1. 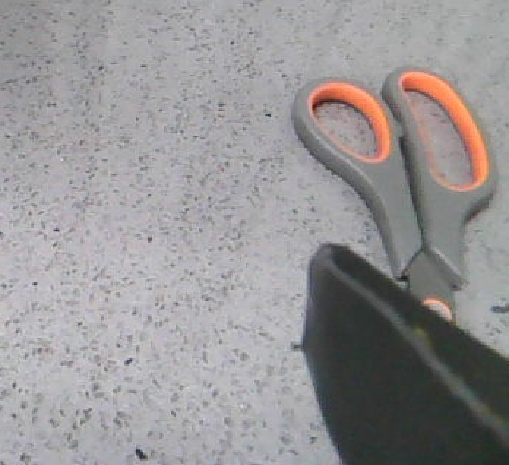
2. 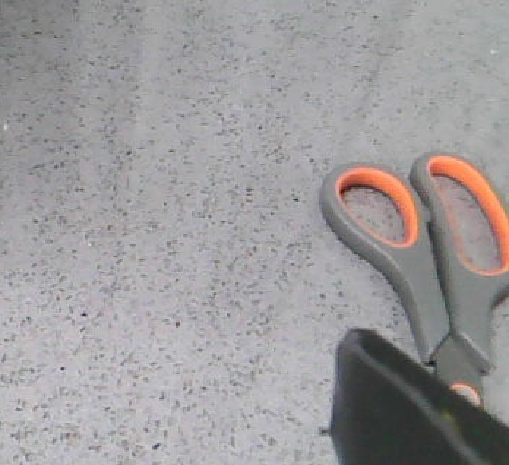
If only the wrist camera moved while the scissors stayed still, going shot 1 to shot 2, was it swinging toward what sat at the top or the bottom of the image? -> the top
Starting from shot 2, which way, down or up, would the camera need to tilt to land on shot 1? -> down
